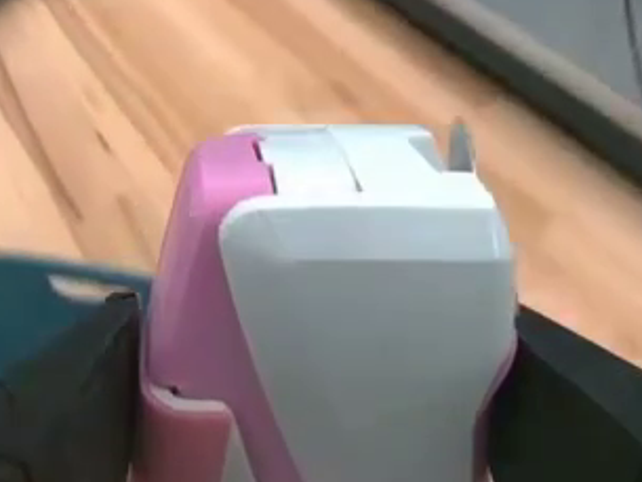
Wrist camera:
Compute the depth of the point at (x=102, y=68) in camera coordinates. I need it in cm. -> approx. 46.6 cm
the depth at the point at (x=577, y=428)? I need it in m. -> approx. 0.074 m
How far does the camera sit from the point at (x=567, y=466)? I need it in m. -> approx. 0.076 m
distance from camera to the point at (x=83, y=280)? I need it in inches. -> approx. 11.3 in
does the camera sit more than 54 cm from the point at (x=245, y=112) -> no
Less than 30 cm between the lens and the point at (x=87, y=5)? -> no
